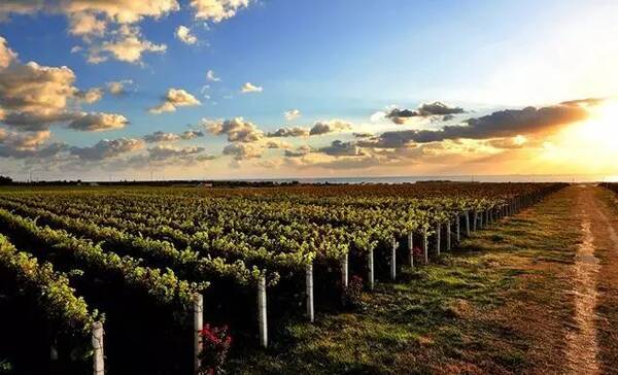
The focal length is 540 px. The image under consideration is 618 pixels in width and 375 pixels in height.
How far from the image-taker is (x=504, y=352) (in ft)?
32.2

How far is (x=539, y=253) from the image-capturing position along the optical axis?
21.1m

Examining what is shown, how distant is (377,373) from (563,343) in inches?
157

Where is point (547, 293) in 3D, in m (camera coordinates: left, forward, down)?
(-6.34, 14.33, 2.81)

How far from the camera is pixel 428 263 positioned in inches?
761

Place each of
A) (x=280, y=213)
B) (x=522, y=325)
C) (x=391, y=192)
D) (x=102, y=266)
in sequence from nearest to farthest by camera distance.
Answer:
1. (x=522, y=325)
2. (x=102, y=266)
3. (x=280, y=213)
4. (x=391, y=192)

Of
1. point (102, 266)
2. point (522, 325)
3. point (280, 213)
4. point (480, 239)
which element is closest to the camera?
point (522, 325)

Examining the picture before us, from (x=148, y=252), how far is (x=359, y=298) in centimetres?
716

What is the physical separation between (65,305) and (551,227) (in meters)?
28.8

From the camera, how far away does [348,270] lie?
1558 cm

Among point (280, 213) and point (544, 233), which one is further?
point (280, 213)

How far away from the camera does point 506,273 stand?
17109mm

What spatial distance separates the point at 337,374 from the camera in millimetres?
8930

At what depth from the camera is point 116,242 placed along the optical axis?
781 inches

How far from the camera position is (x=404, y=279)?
1628 cm

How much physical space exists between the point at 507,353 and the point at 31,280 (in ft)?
32.6

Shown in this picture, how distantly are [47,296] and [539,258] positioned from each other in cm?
1683

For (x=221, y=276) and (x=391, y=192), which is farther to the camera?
(x=391, y=192)

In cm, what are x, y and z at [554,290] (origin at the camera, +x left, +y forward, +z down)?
(-669, 1466, 279)

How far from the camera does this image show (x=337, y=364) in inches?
368

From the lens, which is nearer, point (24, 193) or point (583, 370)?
point (583, 370)

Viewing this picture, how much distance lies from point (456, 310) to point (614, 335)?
320cm

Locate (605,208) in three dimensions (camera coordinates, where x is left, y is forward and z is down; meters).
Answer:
(-28.00, 50.94, 2.00)
